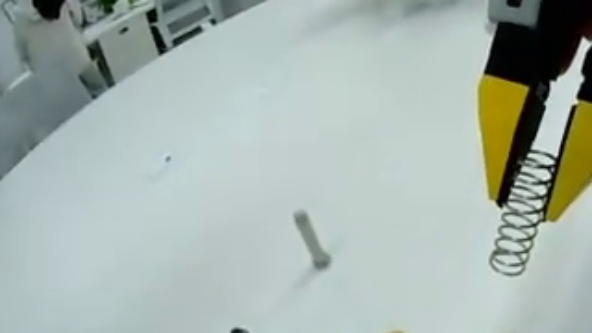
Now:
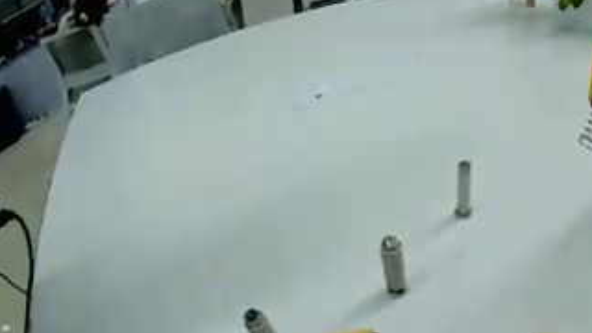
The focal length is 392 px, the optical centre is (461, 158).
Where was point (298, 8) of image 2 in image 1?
[162, 49]
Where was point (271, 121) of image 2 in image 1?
[130, 199]
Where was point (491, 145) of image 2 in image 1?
[344, 166]
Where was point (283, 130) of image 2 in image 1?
[142, 207]
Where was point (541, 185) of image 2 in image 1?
[403, 201]
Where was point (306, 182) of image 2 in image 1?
[169, 263]
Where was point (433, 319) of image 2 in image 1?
out of view
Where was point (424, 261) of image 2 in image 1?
[295, 327]
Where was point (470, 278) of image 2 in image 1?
out of view
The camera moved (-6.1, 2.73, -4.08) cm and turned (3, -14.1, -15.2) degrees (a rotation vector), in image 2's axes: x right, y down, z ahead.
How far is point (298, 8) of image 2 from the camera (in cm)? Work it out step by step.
Same point in image 1: (162, 49)
Lens distortion: too large to triangulate
Estimated depth ~ 271.6 cm
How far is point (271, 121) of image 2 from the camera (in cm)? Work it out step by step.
Same point in image 1: (130, 199)
Lens distortion: too large to triangulate
Estimated depth ~ 51.7 cm
